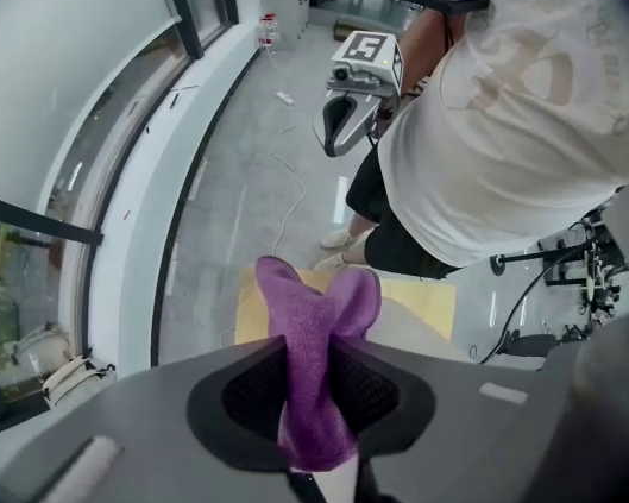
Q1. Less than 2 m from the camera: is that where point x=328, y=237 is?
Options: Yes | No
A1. Yes

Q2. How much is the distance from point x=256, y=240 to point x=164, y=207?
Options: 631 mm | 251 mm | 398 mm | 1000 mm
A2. 631 mm

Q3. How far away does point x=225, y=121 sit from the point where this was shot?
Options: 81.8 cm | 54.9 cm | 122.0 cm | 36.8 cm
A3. 122.0 cm

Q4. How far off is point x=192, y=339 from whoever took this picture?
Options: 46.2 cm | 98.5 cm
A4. 98.5 cm

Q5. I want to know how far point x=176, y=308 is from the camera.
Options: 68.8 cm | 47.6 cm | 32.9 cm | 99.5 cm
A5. 99.5 cm

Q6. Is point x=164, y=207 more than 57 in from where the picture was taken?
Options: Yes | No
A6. No

